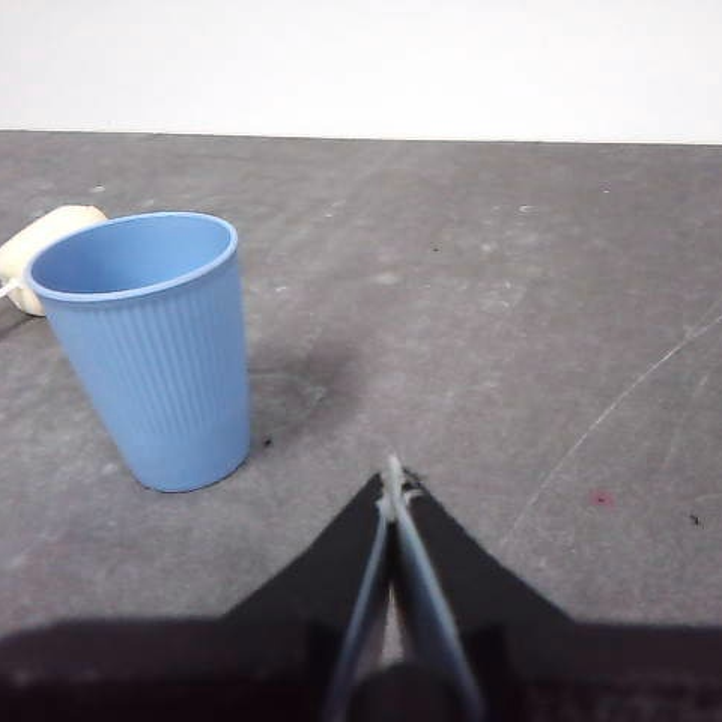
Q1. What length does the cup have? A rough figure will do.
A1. 12 cm.

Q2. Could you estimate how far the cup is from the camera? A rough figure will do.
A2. 26 cm.

